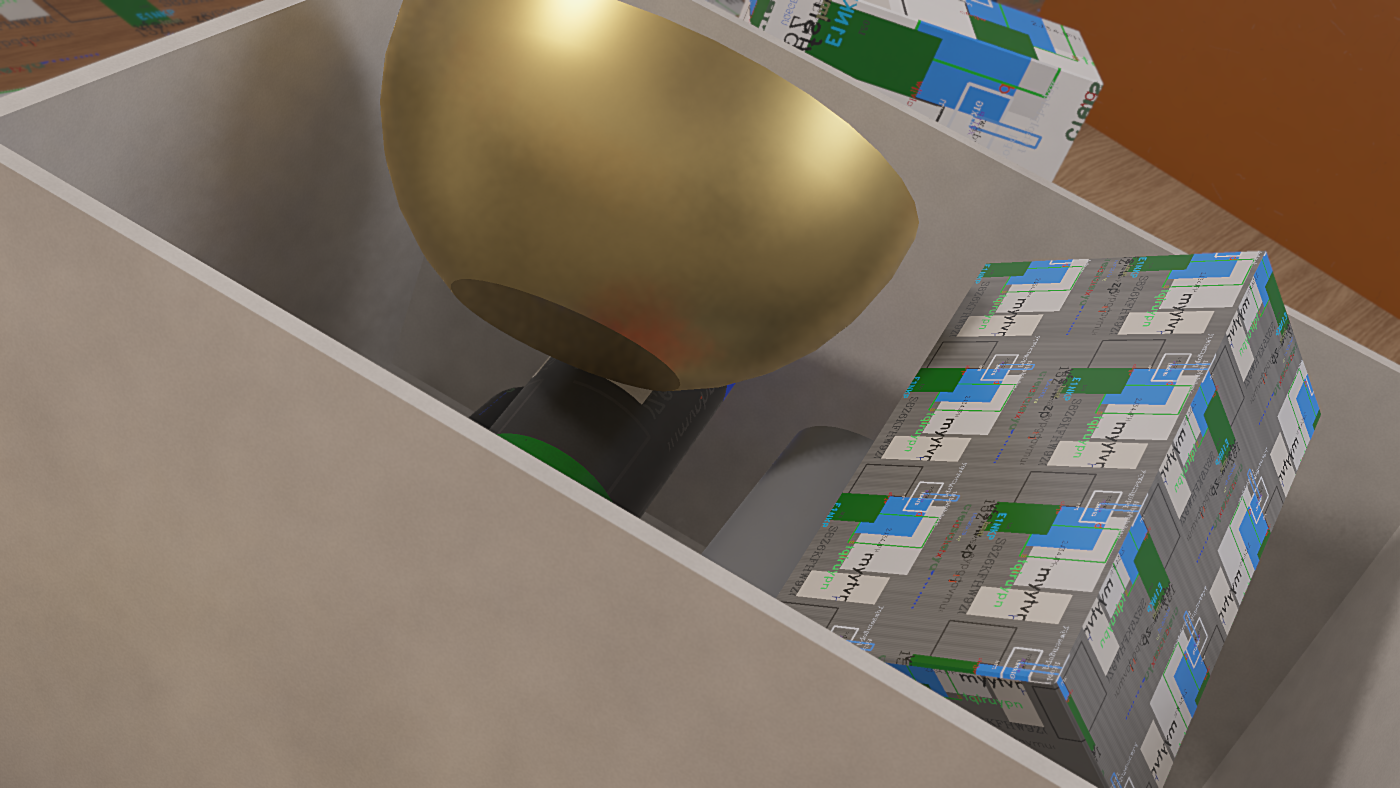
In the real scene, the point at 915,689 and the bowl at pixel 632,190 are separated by 17.0 cm, point to point.
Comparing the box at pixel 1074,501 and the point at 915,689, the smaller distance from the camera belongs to the point at 915,689.
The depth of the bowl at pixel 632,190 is 48.0 cm.
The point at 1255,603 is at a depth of 66.0 cm.
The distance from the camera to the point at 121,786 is 49.8 cm.
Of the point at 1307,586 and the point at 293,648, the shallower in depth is the point at 293,648.
